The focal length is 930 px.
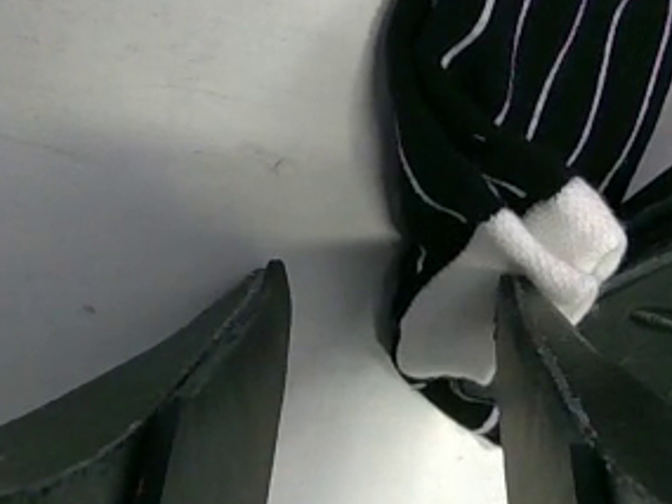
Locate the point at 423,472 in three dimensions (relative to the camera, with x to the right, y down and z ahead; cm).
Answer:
(1.9, 4.8, 20.3)

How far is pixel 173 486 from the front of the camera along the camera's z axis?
8.9 centimetres

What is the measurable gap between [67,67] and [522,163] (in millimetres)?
71

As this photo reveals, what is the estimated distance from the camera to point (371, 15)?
149 millimetres

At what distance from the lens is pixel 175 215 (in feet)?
0.46

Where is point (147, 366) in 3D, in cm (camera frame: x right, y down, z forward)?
(-2.0, 1.2, 10.4)

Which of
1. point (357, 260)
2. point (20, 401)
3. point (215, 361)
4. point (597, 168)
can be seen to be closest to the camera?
point (215, 361)

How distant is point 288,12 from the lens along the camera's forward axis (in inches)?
5.46

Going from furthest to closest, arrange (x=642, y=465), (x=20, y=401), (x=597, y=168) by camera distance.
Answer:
(x=597, y=168) > (x=20, y=401) > (x=642, y=465)

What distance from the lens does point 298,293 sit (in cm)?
16.0

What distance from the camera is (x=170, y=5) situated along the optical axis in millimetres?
126

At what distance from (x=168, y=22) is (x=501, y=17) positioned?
0.06 metres

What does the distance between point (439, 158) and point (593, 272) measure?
0.03 meters

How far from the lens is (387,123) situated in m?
0.16

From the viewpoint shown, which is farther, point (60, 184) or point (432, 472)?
point (432, 472)

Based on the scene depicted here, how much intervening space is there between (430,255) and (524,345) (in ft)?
0.17

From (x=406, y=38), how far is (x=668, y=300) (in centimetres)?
7.1

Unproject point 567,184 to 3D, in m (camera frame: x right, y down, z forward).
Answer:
(0.037, -0.011, 0.146)

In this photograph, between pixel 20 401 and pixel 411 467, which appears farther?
pixel 411 467

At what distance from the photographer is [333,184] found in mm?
157

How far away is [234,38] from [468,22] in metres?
0.04

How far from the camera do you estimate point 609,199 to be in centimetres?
19.9

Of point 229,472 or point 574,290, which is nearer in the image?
point 229,472
